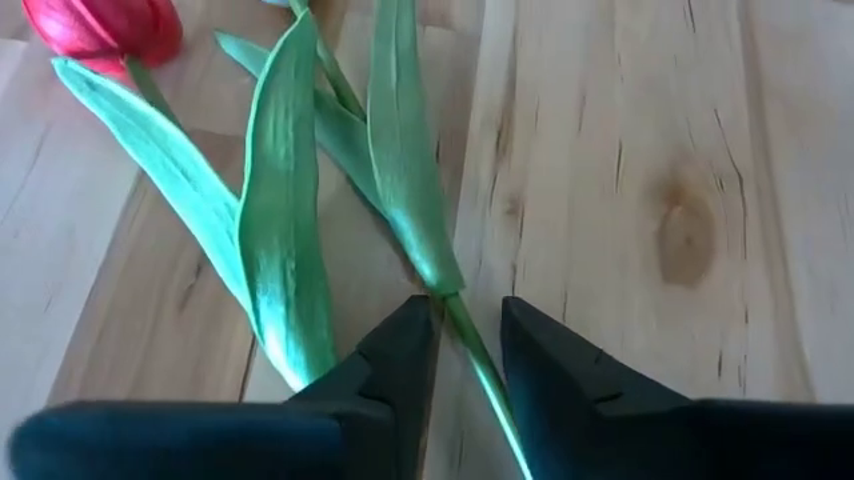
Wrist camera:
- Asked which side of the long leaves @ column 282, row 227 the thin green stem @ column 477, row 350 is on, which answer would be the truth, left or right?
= right
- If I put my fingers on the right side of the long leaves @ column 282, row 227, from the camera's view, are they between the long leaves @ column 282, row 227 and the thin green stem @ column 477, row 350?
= yes
